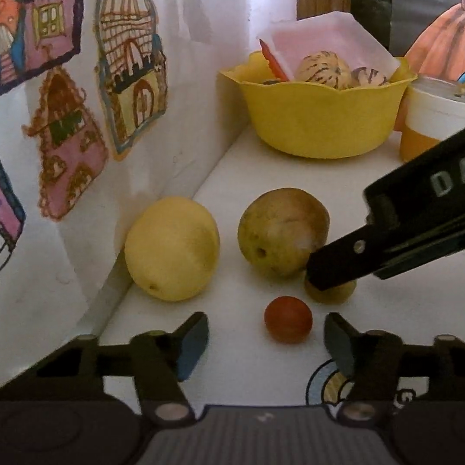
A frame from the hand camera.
The true width of the yellow lemon at (173, 244) is 5 cm.
Ranking the yellow lemon at (173, 244) and the yellow bowl by depth, the farther comes out as the yellow bowl.
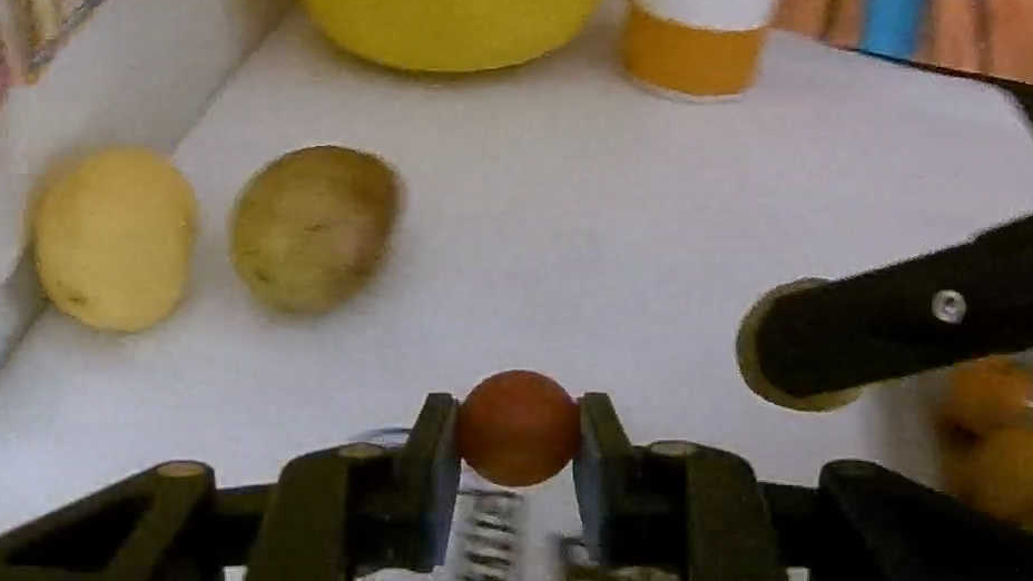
The true width of the brownish-green fruit at (314, 219) is 5 cm.
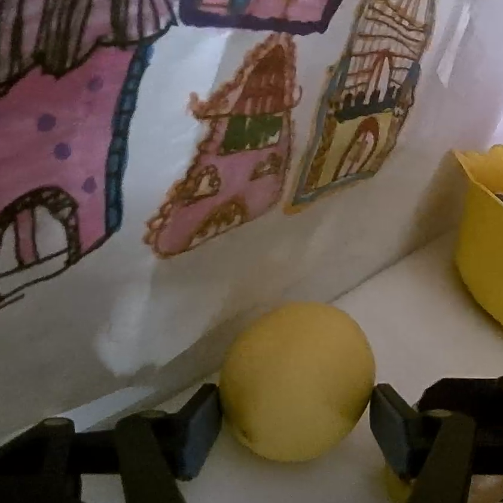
The true width of the yellow fruit at (296, 378) is 5 cm.
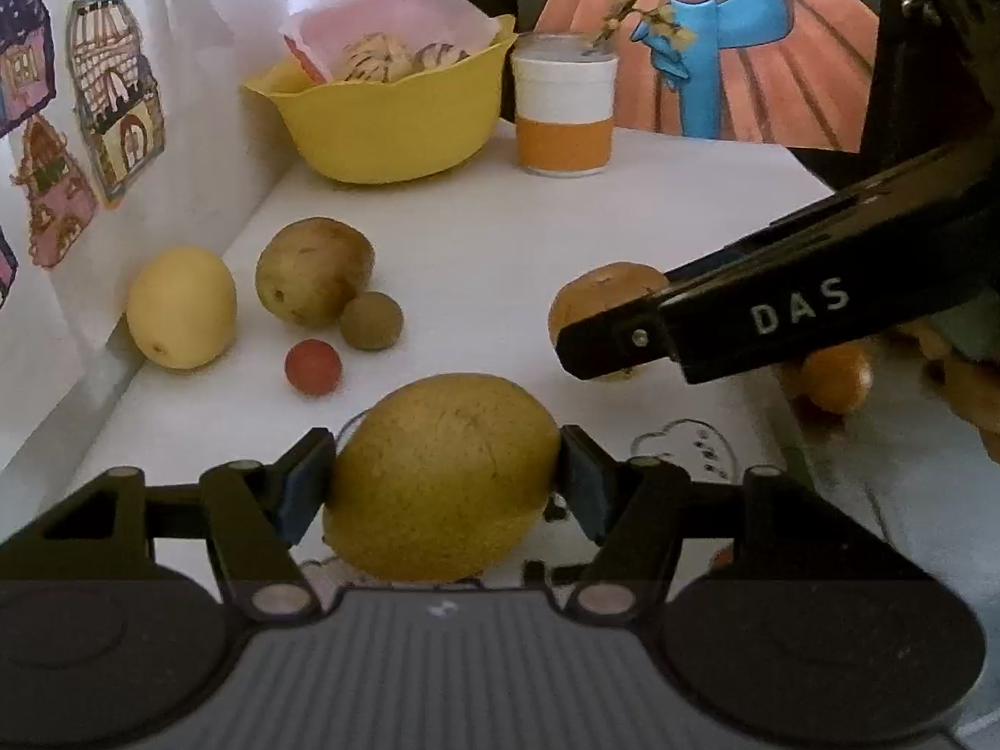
The true width of the brown potato-shaped fruit at (317, 262) is 6 cm.
